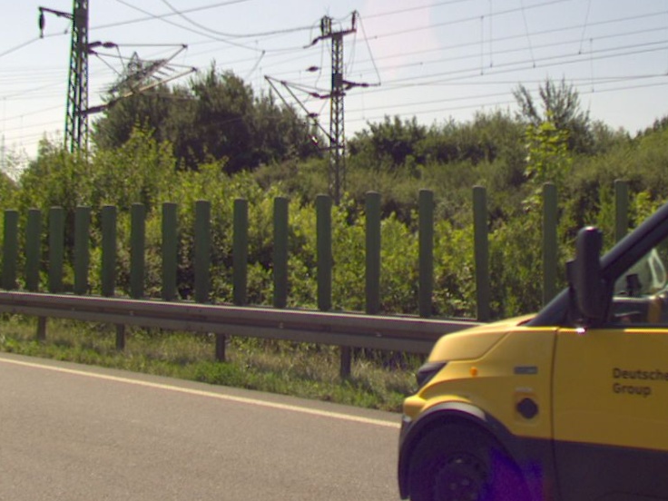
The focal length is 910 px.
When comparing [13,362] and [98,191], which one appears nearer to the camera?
[13,362]

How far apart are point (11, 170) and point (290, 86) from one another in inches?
640

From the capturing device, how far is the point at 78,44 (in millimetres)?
29608

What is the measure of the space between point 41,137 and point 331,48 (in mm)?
20531

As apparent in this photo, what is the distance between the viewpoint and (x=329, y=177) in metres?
47.9

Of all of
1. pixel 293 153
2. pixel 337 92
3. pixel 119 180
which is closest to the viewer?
pixel 119 180

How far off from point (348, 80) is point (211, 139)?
23311mm

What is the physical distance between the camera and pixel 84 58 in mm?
29643

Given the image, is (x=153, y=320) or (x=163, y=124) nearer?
(x=153, y=320)

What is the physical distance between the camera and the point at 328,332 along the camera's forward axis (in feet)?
29.8

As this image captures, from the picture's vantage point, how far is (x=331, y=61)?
39324 millimetres

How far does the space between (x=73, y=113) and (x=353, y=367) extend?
2012 centimetres

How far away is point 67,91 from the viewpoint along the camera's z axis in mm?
29571

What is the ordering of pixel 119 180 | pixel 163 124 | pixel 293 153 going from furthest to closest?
pixel 163 124
pixel 293 153
pixel 119 180

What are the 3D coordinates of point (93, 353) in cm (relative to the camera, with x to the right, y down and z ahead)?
(-306, 127, 1160)

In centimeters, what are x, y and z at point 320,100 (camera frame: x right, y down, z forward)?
(-58, -642, 3943)

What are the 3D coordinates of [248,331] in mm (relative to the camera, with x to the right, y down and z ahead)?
(-922, 839, 9791)

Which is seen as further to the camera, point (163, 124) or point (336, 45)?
point (163, 124)

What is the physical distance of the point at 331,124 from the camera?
3929 cm

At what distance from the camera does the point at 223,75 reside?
6339 centimetres

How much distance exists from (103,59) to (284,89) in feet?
25.4

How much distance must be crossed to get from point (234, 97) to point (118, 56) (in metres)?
31.8

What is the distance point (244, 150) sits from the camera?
61.0m
